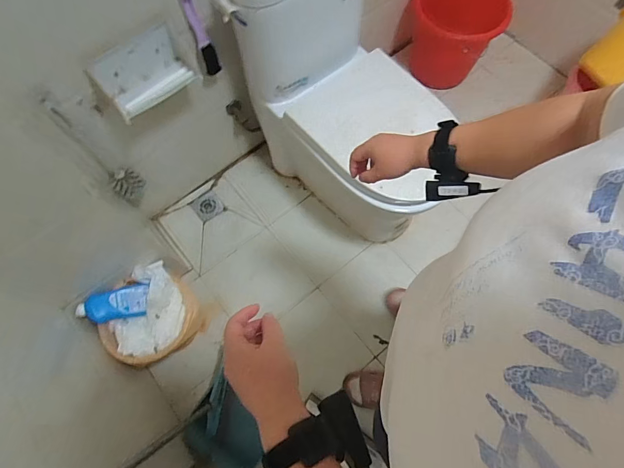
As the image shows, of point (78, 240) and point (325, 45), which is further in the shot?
point (78, 240)

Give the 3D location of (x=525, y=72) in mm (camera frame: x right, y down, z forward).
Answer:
(980, -745, 1669)

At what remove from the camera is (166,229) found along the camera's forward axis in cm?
134.2

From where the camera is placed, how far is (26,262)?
3.387ft

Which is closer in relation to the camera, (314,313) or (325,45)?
(325,45)

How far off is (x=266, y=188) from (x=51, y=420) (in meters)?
0.96

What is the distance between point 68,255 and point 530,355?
49.51 inches

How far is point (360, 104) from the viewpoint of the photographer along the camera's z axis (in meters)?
1.01

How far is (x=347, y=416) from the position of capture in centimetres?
36.0

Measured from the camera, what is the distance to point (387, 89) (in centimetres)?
103.6

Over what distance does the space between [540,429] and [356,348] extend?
1.09 m

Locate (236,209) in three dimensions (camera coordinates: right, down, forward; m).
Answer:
(-0.292, -0.095, 1.412)

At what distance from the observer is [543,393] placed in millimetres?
164

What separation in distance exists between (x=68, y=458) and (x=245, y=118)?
1089 millimetres

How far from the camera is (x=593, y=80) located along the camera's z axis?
50.86 inches

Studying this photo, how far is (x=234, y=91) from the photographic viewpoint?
115.3 centimetres

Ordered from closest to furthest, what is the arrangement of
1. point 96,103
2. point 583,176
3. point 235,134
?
point 583,176
point 96,103
point 235,134

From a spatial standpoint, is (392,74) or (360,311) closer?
(392,74)

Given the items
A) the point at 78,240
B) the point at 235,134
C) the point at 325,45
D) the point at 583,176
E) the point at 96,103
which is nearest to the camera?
the point at 583,176

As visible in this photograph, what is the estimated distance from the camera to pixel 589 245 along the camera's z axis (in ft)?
0.62

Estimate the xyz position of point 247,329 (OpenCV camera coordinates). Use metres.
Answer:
(-0.075, 0.111, 0.421)

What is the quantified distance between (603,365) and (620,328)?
1.8cm

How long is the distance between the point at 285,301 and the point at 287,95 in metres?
0.66
